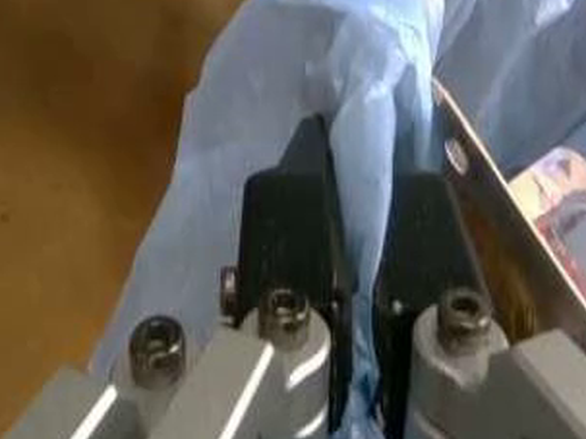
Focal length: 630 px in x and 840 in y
Quick one: depth of the point at (x=0, y=47)? Report lengths in centimetres. Number only. -> 107.0
What's the z-distance of the point at (x=101, y=157) from the camera? Report lengths in centimetres. Number only. -> 107.5
What's the range from the camera to the point at (x=175, y=45)? Report lengths in centimetres. Number only. -> 128.2
